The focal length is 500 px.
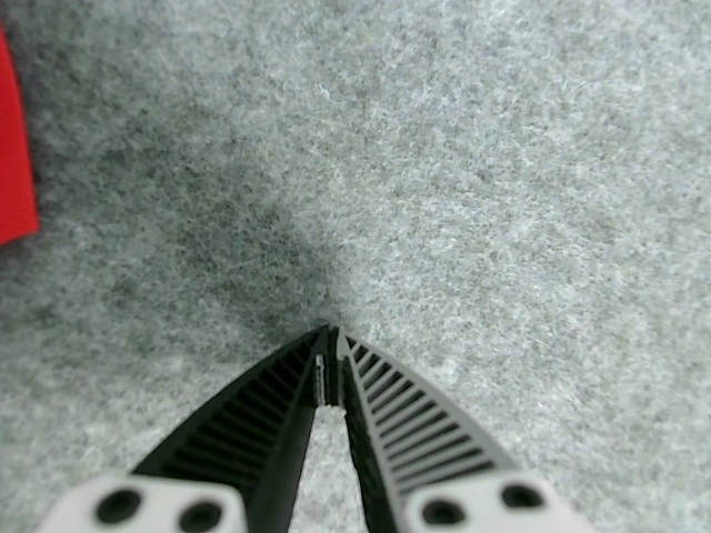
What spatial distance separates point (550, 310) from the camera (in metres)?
0.144

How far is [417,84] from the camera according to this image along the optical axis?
0.438 ft

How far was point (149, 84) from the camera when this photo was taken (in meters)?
0.123

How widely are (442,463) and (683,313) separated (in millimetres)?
110

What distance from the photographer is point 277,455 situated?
86 millimetres

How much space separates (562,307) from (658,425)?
0.162 feet

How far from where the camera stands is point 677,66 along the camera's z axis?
142 millimetres

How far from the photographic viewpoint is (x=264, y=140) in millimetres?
128

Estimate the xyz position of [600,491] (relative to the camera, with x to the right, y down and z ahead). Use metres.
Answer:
(0.076, 0.068, 0.151)

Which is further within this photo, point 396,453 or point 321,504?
point 321,504

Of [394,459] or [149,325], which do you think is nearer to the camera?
[394,459]

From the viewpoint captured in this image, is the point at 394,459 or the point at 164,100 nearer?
the point at 394,459

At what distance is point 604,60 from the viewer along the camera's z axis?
0.458ft

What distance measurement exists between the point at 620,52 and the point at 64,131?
0.147m

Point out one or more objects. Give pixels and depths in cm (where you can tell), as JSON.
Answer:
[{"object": "grey felt tabletop", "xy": [500, 167], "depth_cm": 13.9}, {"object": "red shirt", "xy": [14, 156]}]

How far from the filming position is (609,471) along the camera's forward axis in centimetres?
15.1

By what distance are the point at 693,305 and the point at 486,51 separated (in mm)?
96

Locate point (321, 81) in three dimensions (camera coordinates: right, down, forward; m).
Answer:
(-0.006, -0.047, 0.129)
